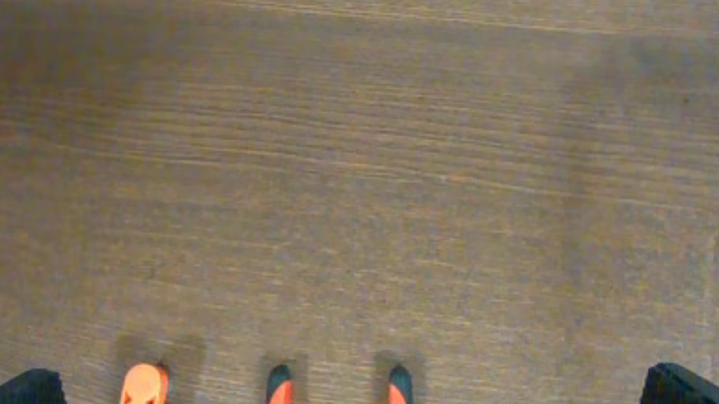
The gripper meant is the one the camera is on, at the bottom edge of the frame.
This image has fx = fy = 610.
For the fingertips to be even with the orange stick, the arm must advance 15.8 cm.
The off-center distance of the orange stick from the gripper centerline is 10.7 cm to the left.
